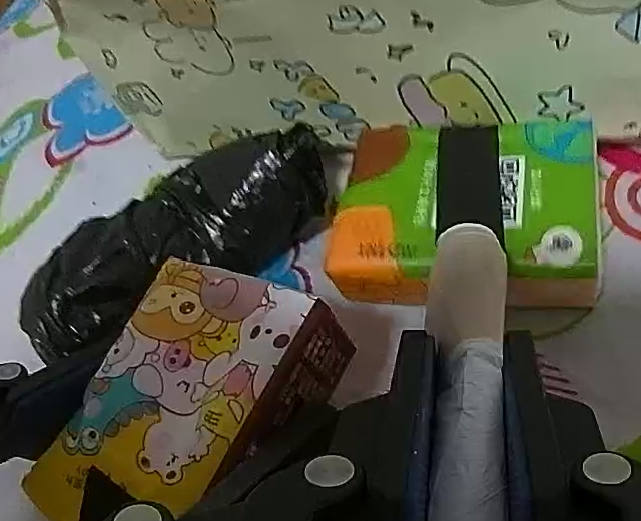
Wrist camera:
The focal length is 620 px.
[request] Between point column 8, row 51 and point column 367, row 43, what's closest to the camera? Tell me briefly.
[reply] Looks like point column 367, row 43.
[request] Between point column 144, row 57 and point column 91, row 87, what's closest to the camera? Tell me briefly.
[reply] Looks like point column 144, row 57.
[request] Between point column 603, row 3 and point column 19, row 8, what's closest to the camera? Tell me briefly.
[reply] Looks like point column 603, row 3.
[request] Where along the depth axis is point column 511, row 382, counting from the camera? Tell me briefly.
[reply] The depth is 9.9 cm.
